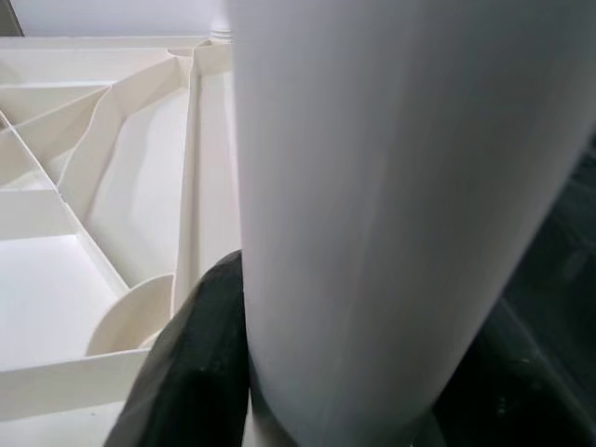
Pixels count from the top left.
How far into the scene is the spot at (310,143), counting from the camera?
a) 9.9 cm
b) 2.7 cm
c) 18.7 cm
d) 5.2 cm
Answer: d)
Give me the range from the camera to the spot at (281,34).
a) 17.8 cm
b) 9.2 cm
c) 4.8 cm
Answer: c)
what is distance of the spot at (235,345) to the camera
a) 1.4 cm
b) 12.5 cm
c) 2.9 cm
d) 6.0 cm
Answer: d)
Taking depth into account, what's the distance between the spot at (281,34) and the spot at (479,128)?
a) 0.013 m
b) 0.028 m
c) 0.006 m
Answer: b)
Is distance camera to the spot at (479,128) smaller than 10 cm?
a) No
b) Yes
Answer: b)
